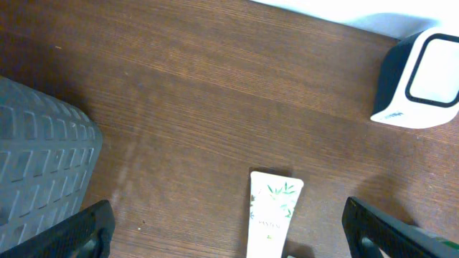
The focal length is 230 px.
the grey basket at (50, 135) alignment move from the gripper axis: 0.167m to the left, 0.027m down
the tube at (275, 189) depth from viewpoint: 0.335m
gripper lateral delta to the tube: 0.064m to the right
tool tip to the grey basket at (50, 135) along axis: 0.119m
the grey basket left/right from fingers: 0.167m to the left
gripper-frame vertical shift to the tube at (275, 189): 0.153m down
